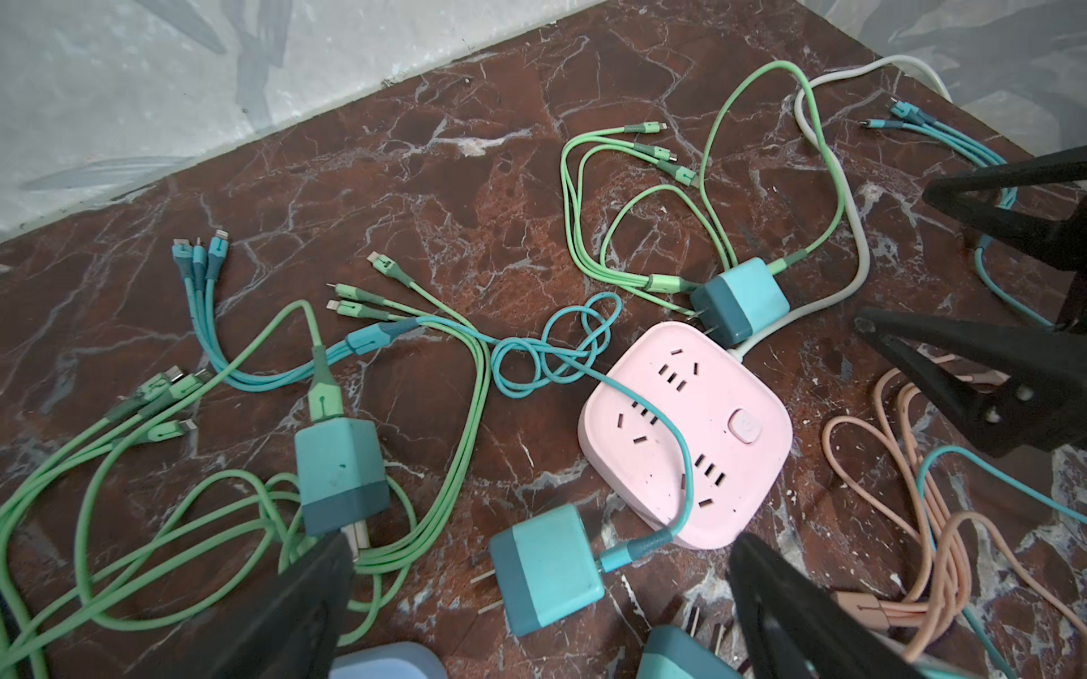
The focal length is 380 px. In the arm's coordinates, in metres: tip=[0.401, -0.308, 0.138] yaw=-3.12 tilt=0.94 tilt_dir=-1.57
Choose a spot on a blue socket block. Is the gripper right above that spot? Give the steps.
Blue socket block: pixel (541, 555)
Spot straight below the gripper: (531, 553)
Error right in the picture ≈ 0.004 m
Error up in the picture ≈ -0.001 m
Picture right, in the arm's axes = (cos(yaw), sin(yaw)) = (cos(-3.12), sin(-3.12)) = (-1.000, -0.022)
Picture up, in the arm's axes = (-sin(yaw), cos(yaw)) = (0.022, -1.000)
Move = error right × picture right + error up × picture up = 0.004 × (-1.000, -0.022) + (-0.001) × (0.022, -1.000) = (-0.004, 0.001) m
New position = tip + move = (0.401, -0.308) + (-0.004, 0.001) = (0.397, -0.307) m
Distance to move = √((-0.004)² + 0.001²) = 0.004 m
Lined up (within 0.02 m)? 0.004 < 0.02, so yes
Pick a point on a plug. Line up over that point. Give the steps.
Plug: pixel (737, 303)
Spot straight below the gripper: (531, 553)
Error right in the picture ≈ 0.130 m
Error up in the picture ≈ 0.129 m
Picture right, in the arm's axes = (cos(yaw), sin(yaw)) = (cos(-3.12), sin(-3.12)) = (-1.000, -0.022)
Picture up, in the arm's axes = (-sin(yaw), cos(yaw)) = (0.022, -1.000)
Move = error right × picture right + error up × picture up = 0.130 × (-1.000, -0.022) + 0.129 × (0.022, -1.000) = (-0.127, -0.132) m
New position = tip + move = (0.401, -0.308) + (-0.127, -0.132) = (0.274, -0.440) m
Distance to move = √((-0.127)² + (-0.132)²) = 0.183 m
Lined up already (within 0.02 m)? 0.183 ≥ 0.02, so no
